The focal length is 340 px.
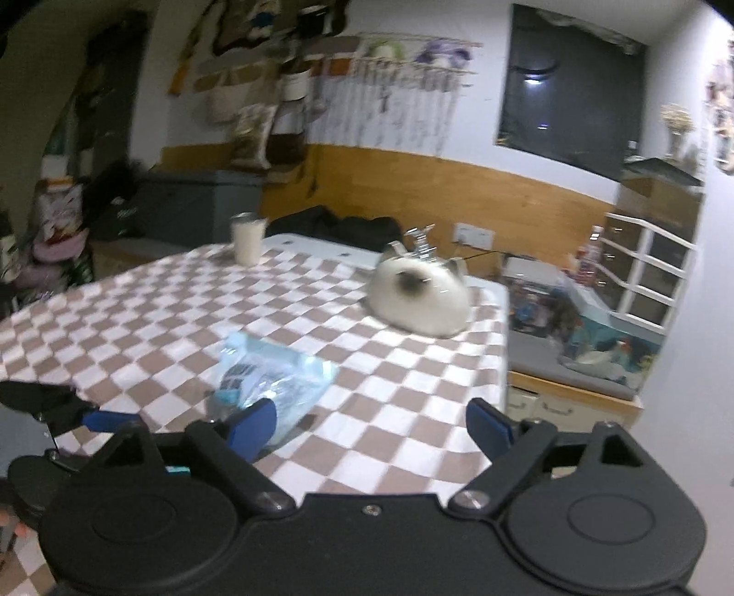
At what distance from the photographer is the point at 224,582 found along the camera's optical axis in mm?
34

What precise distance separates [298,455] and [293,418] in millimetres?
34

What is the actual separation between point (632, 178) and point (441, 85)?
34.99 inches

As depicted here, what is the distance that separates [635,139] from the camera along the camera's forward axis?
1.055m

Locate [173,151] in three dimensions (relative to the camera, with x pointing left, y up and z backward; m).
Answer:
(1.363, 1.123, -1.806)

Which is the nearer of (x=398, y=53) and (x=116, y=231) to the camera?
(x=398, y=53)

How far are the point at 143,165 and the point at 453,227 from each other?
6.277 feet

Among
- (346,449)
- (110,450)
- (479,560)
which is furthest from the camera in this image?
(346,449)

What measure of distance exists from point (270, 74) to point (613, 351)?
6.488 ft

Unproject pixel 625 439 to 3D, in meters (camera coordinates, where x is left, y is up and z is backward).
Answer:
(-0.068, -0.033, -0.071)

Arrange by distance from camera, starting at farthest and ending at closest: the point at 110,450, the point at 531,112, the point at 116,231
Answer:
the point at 116,231, the point at 531,112, the point at 110,450

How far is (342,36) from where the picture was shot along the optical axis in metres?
1.244

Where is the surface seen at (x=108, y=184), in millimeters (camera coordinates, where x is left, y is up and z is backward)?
(1629, 811, -1485)

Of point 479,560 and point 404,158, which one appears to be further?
point 404,158

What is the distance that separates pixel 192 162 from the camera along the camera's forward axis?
1773 mm

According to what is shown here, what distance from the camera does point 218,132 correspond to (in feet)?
5.422

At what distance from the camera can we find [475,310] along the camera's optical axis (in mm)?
600

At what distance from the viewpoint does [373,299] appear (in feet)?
1.817

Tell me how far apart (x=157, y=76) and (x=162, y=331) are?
2296 mm

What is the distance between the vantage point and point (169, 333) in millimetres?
407

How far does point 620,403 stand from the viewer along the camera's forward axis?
0.846m

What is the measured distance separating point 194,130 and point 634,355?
250.4 cm

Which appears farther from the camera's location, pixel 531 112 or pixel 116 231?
pixel 116 231
